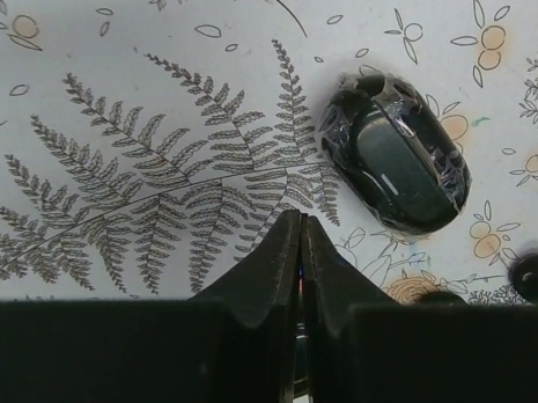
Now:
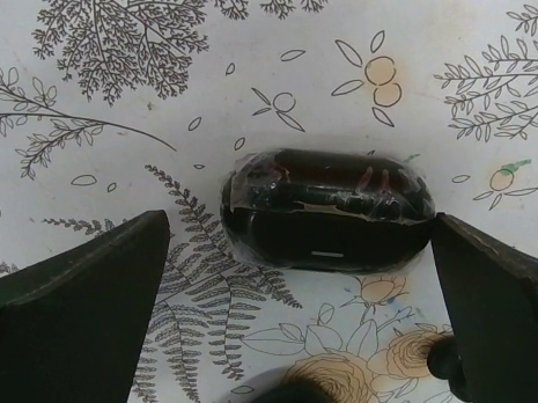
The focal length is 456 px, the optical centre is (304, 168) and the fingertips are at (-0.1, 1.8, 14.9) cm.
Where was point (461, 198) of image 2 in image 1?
[501, 168]
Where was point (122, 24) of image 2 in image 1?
out of view
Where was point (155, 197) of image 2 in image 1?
[265, 73]
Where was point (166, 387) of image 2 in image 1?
[174, 271]
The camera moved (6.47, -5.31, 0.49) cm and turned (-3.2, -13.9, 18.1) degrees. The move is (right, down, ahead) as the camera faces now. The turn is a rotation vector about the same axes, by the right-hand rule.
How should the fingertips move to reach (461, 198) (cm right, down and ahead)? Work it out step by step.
Match in image 1: (501, 168)
Lens distortion: small
Without the rotation = (501, 168) rotated by (3.2, 13.9, -18.1) degrees = (634, 51)
Parallax in x = 634 - 461 = 173 px
Pixels from centre = 634 - 304 = 330 px
Depth = (focal length * move right - pixels from centre * move ahead) / parallax = (456 * 6.47 - 330 * 0.49) / 173 = (2950.32 - 161.7) / 173 = 2788.62 / 173 = 16.1 cm
Right of the camera = (x - centre x) * depth / focal length = (461 - 304) * 16.1 / 456 = 5.5 cm
Down from the camera = (y - centre y) * depth / focal length = (198 - 168) * 16.1 / 456 = 1.1 cm
Offset = (right, down, depth) - fingertips = (5.5, 1.1, 16.1) - (-0.1, 1.8, 14.9) = (5.6, -0.7, 1.2) cm
Between the fingers? no
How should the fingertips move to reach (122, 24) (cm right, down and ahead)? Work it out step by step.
Match in image 1: out of view, so can't triangulate
Depth: about 13.4 cm
Right of the camera = (x - centre x) * depth / focal length = (122 - 304) * 13.4 / 456 = -5.3 cm
Down from the camera = (y - centre y) * depth / focal length = (24 - 168) * 13.4 / 456 = -4.2 cm
Offset = (right, down, depth) - fingertips = (-5.3, -4.2, 13.4) - (-0.1, 1.8, 14.9) = (-5.2, -6.0, -1.5) cm
Between the fingers? no
